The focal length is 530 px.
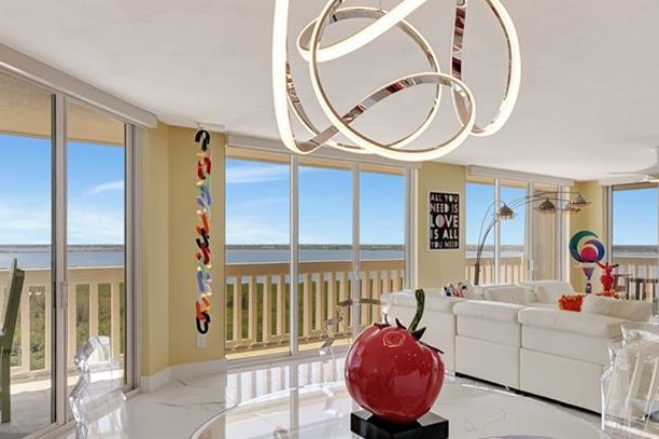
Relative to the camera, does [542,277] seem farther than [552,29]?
Yes

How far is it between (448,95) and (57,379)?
323cm

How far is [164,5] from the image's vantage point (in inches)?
94.8

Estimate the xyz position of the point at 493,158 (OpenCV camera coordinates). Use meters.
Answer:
(2.11, -0.78, 6.71)

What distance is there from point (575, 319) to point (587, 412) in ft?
2.21

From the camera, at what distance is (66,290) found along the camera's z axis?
357 cm

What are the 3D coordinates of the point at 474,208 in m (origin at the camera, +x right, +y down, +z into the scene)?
(2.08, -0.15, 7.48)

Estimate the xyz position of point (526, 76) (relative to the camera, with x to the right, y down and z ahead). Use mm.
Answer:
(1231, -891, 3286)

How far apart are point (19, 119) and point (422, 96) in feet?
8.55

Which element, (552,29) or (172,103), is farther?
(172,103)

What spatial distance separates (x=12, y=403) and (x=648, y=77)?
4405 millimetres

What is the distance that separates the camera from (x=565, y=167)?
7432mm

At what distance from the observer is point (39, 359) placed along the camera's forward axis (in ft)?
11.3

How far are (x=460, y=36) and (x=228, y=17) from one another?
1.35 metres

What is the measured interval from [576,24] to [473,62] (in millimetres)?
657

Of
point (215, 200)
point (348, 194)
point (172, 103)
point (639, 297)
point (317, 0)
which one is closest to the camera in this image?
point (317, 0)

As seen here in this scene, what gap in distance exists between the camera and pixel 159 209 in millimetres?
4751

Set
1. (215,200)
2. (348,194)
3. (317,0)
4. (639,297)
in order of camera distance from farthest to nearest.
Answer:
(639,297) → (348,194) → (215,200) → (317,0)

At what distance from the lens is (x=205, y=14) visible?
2488 millimetres

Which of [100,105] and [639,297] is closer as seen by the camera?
[100,105]

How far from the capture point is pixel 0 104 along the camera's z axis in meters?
3.23

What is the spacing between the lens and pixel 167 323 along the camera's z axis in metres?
4.81

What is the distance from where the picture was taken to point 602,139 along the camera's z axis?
17.5 ft
